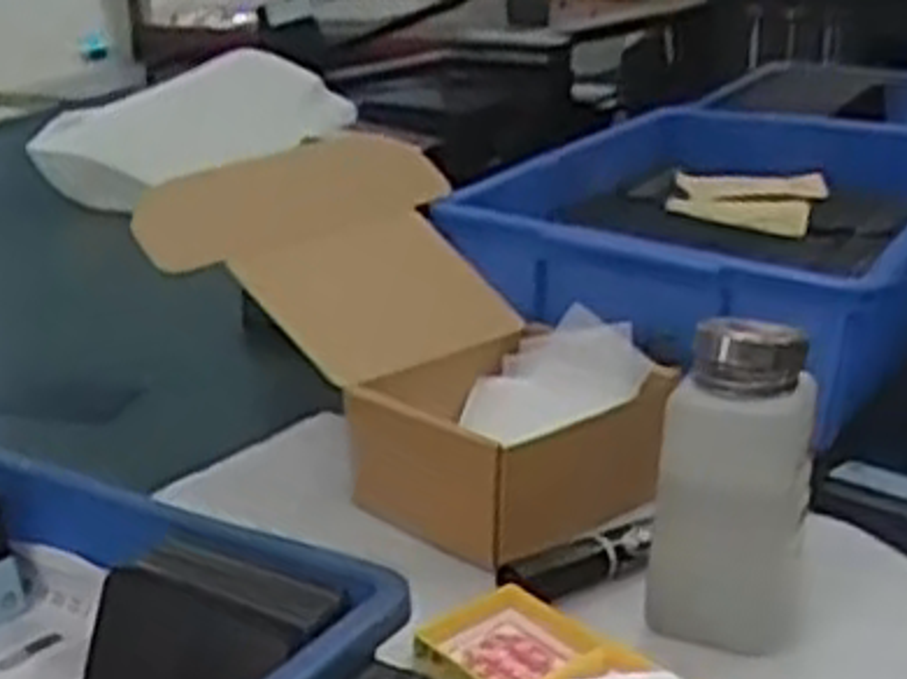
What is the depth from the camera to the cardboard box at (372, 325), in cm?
68.0
